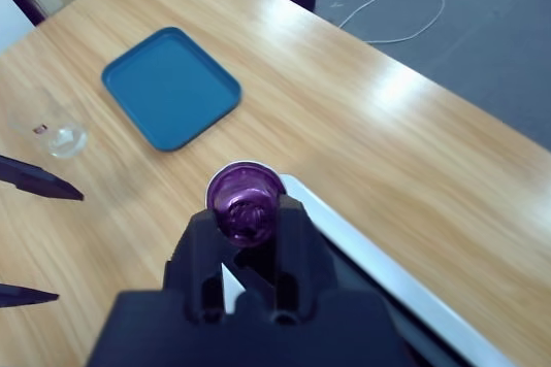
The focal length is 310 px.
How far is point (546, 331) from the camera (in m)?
0.305
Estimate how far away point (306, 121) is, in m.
0.443
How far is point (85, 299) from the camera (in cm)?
40.1
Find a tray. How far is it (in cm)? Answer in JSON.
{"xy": [171, 86], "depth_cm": 50.6}
